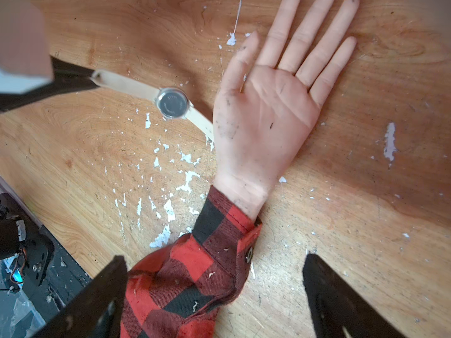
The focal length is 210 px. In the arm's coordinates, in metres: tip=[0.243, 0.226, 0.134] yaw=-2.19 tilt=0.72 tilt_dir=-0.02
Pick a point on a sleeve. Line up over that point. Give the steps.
Sleeve: at (191, 276)
Spot straight below the gripper: (272, 217)
Gap right in the picture ≈ -0.057 m
Gap up in the picture ≈ -0.042 m
Picture right, in the arm's axes = (cos(yaw), sin(yaw)) = (cos(-2.19), sin(-2.19)) = (-0.580, -0.814)
Picture up, in the arm's axes = (-sin(yaw), cos(yaw)) = (0.814, -0.580)
Move = gap right × picture right + gap up × picture up = -0.057 × (-0.580, -0.814) + (-0.042) × (0.814, -0.580) = (-0.001, 0.071) m
Target = tip + move = (0.243, 0.226) + (-0.001, 0.071) = (0.242, 0.297) m
Distance to move = √((-0.001)² + 0.071²) = 0.071 m
Lined up to begin with (within 0.02 m)? 0.071 ≥ 0.02, so no
